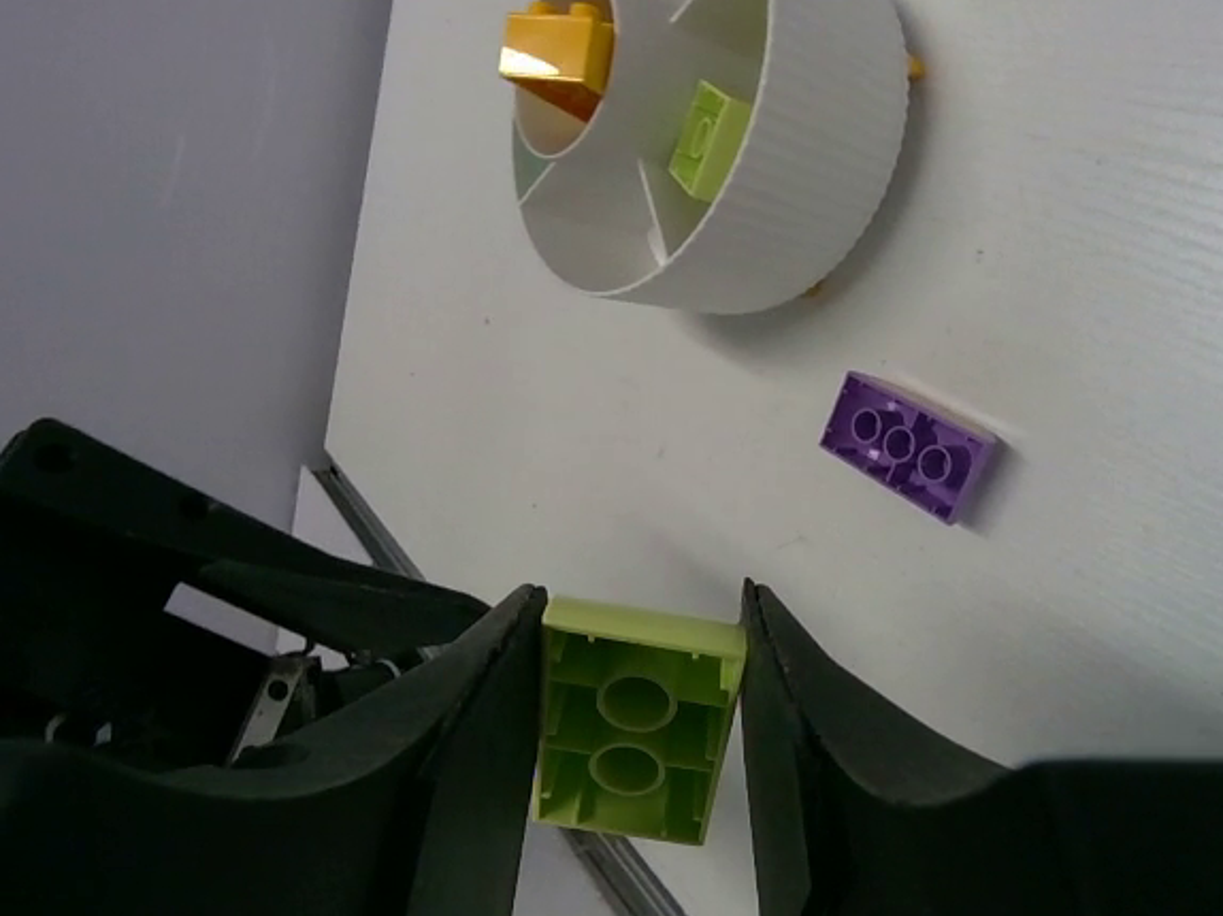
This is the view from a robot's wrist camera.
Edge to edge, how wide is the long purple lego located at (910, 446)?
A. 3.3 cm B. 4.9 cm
A
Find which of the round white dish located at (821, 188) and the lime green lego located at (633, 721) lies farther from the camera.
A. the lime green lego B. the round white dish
B
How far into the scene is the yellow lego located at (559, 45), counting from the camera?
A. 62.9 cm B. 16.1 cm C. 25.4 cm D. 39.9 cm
C
